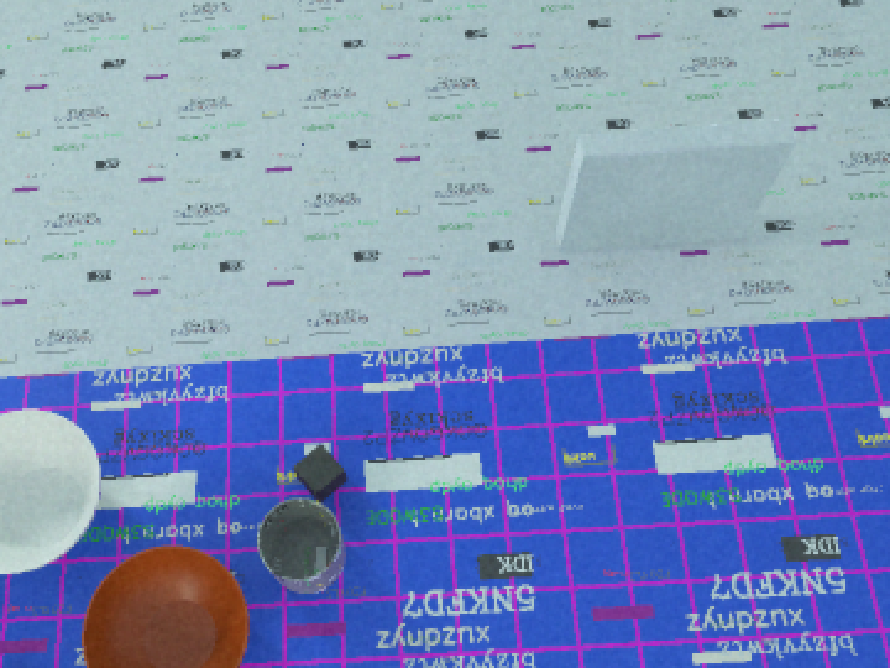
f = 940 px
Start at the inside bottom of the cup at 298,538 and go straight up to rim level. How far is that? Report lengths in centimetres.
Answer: 6.3
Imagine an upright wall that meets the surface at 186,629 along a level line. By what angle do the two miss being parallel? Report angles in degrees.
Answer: 90
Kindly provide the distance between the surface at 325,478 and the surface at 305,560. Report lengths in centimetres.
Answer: 7.9
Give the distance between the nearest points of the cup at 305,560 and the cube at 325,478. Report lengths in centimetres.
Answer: 1.5
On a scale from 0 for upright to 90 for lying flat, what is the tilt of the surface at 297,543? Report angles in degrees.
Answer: 90
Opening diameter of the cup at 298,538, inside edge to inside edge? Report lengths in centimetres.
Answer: 7.1
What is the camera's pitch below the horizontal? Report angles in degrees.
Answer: 64
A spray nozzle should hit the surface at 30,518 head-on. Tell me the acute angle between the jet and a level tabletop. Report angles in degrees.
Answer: 90
